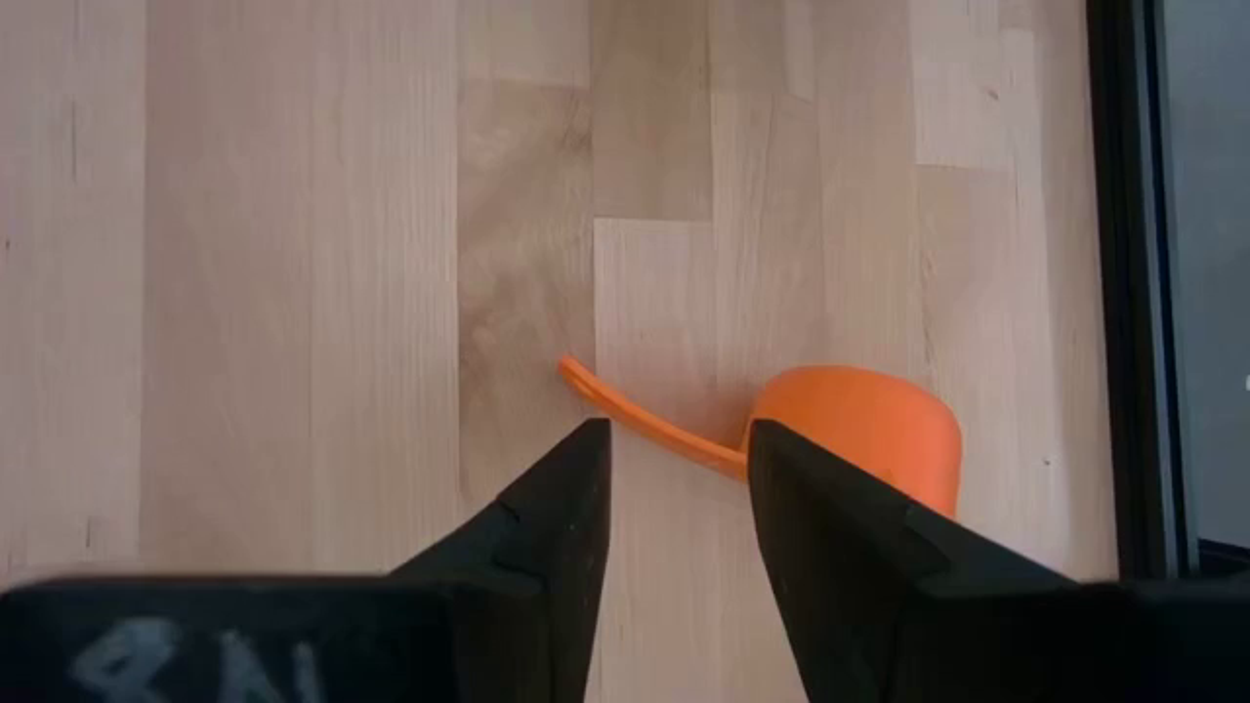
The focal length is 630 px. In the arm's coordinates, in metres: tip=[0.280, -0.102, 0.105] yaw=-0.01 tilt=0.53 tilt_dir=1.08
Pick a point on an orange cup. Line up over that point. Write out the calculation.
Orange cup: at (866, 413)
Going straight down, the gripper lands at: (567, 438)
Offset right in the picture ≈ 0.080 m
Offset up in the picture ≈ 0.008 m
Picture right, in the arm's axes = (cos(yaw), sin(yaw)) = (cos(-0.01), sin(-0.01)) = (1.000, -0.010)
Picture up, in the arm's axes = (-sin(yaw), cos(yaw)) = (0.010, 1.000)
Move = offset right · picture right + offset up · picture up = 0.080 · (1.000, -0.010) + 0.008 · (0.010, 1.000) = (0.080, 0.007) m
New position = tip + move = (0.280, -0.102) + (0.080, 0.007) = (0.360, -0.095) m
Distance to move = √(0.080² + 0.007²) = 0.080 m
Lined up already (within 0.02 m)? 0.080 ≥ 0.02, so no
